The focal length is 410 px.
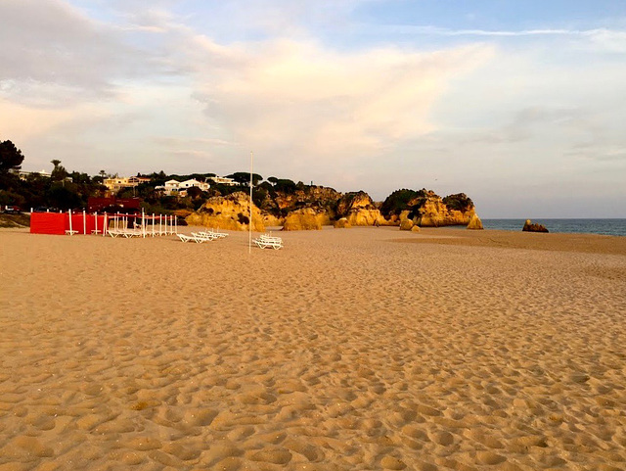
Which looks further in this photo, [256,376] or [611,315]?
[611,315]

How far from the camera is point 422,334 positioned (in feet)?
22.5

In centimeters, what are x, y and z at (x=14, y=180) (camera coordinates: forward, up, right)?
(5909, 786, -4290)

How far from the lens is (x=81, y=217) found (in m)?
25.4

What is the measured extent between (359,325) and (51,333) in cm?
482

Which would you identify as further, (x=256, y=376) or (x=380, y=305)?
(x=380, y=305)

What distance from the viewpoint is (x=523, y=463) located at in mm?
3309

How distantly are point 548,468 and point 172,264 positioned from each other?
40.5 feet

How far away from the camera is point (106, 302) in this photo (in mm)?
8047

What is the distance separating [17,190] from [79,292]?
202 feet

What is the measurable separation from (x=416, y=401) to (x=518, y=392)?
1.31 metres

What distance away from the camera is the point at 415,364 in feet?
17.9

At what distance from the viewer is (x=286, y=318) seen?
754cm

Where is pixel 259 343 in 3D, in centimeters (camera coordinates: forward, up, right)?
(607, -159, -79)

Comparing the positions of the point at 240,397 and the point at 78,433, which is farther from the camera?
the point at 240,397

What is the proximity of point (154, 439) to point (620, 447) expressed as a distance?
3997mm

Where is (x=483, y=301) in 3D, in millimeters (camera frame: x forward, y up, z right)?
(9852, -1569, 4085)

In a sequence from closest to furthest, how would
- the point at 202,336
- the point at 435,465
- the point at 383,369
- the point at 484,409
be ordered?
the point at 435,465 < the point at 484,409 < the point at 383,369 < the point at 202,336

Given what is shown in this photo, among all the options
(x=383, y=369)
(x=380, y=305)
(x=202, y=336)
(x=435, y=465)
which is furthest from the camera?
(x=380, y=305)

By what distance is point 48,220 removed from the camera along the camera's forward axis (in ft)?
79.3

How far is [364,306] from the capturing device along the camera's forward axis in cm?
888

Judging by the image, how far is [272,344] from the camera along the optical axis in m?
6.05

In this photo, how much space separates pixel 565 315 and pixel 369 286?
4.63 metres
